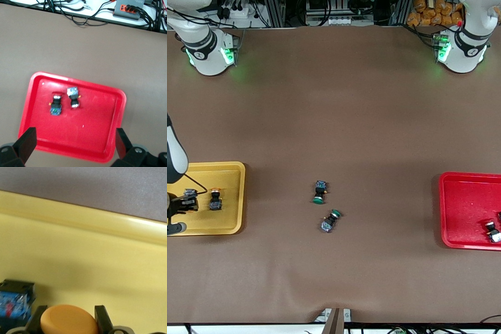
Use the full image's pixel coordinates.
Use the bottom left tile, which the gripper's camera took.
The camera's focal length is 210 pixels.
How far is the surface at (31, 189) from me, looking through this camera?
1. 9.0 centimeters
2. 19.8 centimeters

2. 19.8 centimeters

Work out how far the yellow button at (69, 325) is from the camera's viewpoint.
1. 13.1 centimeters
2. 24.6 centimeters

1. 13.1 centimeters

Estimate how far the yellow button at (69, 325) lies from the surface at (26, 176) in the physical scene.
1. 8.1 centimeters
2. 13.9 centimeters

2. 13.9 centimeters

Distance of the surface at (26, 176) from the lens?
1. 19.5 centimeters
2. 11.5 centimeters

1. 19.5 centimeters

